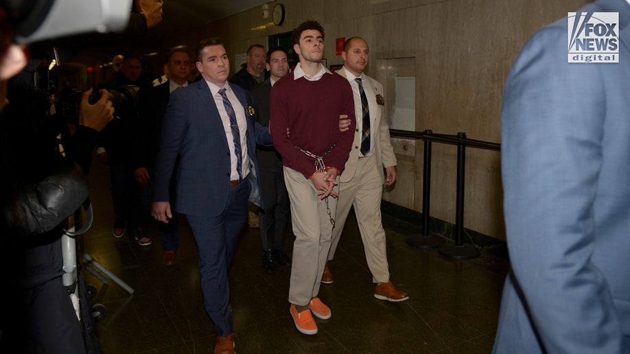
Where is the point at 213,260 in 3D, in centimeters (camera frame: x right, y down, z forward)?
(-59, 48, 285)

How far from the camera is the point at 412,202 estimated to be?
5816 mm

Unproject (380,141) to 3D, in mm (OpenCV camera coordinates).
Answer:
(514, -277, 3875)

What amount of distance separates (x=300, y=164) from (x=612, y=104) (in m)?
2.25

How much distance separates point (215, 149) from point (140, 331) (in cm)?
137

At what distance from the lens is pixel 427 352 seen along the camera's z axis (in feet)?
9.70

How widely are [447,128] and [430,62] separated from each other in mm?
738

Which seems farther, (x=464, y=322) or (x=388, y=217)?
(x=388, y=217)

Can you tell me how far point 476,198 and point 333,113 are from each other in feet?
7.57

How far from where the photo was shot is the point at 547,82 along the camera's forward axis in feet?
3.07

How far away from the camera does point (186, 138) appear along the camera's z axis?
2.85 m

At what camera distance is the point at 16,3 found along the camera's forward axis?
0.45 metres

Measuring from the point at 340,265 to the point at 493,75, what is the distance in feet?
7.34

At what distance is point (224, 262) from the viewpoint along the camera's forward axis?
9.62 ft

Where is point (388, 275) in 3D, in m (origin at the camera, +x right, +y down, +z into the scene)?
(0.55, 0.74, 3.69)

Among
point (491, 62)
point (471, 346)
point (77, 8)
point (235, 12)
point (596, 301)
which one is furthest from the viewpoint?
point (235, 12)

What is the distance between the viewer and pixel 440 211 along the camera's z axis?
5.36m

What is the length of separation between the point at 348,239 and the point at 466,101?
1.82 metres

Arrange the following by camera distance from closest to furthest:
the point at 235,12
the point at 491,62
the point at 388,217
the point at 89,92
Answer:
the point at 89,92, the point at 491,62, the point at 388,217, the point at 235,12

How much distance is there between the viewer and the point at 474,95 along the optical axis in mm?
4766

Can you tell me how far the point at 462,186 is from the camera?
4703 millimetres

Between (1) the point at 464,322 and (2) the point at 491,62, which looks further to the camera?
(2) the point at 491,62

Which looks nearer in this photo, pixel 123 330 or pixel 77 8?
pixel 77 8
